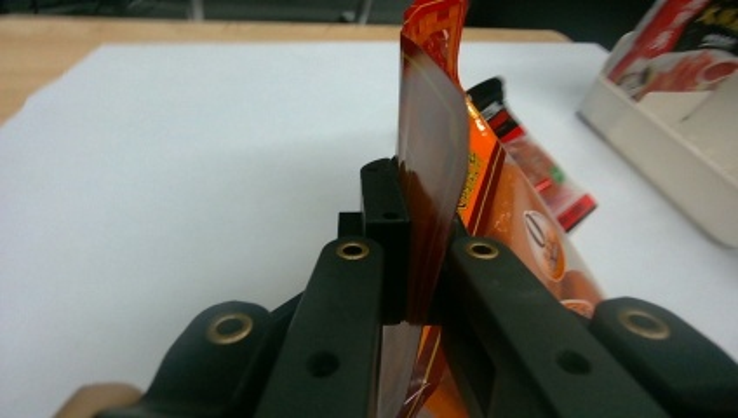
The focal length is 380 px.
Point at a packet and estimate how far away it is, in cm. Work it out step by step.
Position in the image: (570, 202)
Endpoints: (483, 83), (581, 218)
Apparent size = sqrt((581 - 483)**2 + (218 - 83)**2) = 167 px
True size ~ 14.9 cm
Distance = focal length * true size / apparent size = 380 * 14.9 / 167 = 33.9 cm
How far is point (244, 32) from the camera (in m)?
0.389
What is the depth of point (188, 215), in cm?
22.3
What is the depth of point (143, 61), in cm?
30.4
